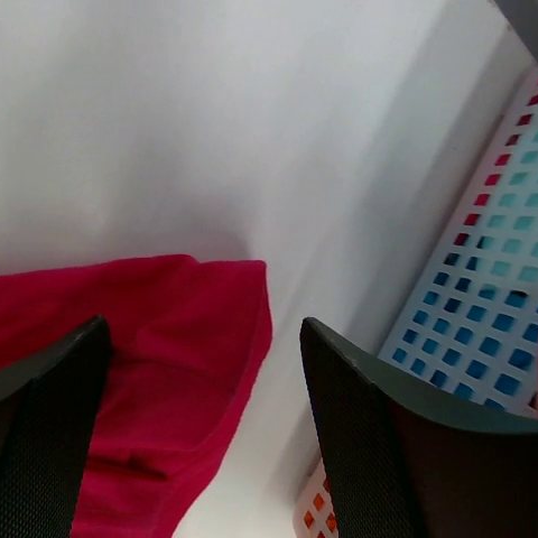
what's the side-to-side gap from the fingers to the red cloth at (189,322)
0.005 meters left.
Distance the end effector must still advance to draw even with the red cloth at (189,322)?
About 0.006 meters.
